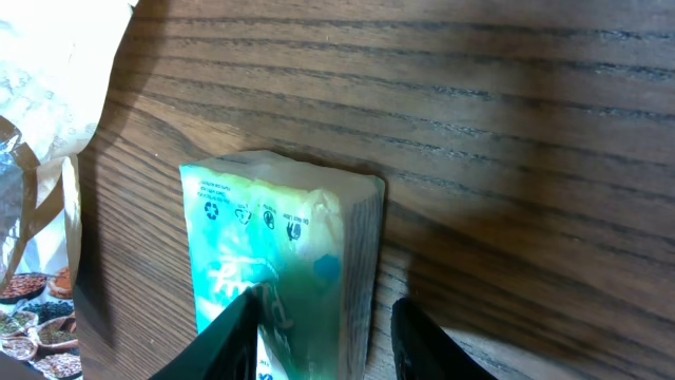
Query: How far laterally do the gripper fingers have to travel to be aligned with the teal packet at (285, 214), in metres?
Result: Estimate: 0.011 meters left.
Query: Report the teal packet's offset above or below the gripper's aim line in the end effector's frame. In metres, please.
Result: 0.033 meters up relative to the gripper axis.
